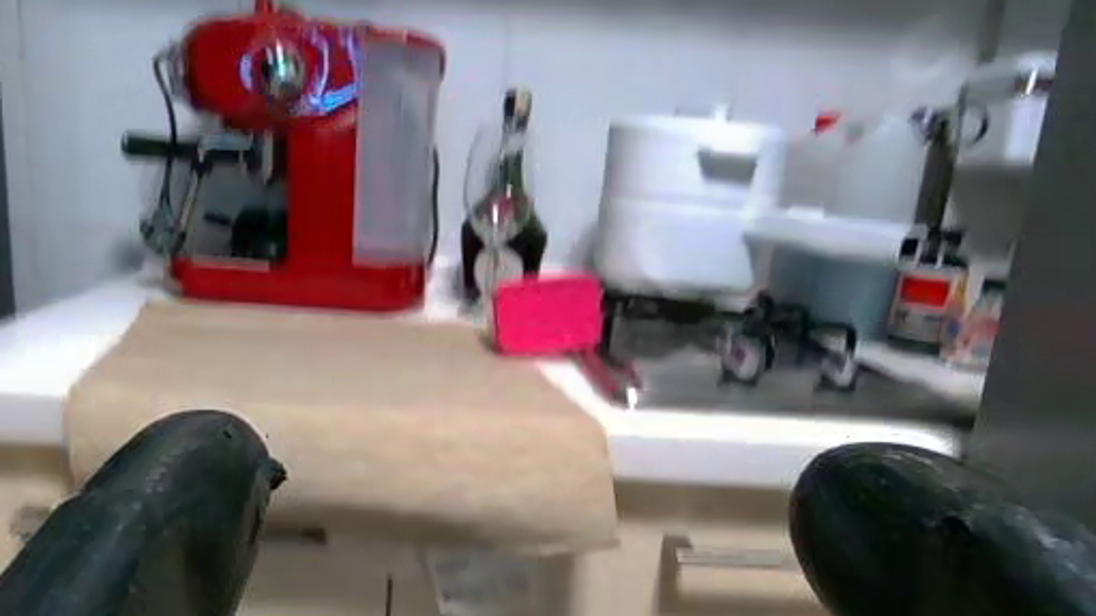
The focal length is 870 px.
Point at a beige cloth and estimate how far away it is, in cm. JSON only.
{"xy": [421, 436], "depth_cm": 53.3}
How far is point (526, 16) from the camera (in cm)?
102.6
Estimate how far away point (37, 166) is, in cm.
102.0
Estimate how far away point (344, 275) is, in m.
0.860
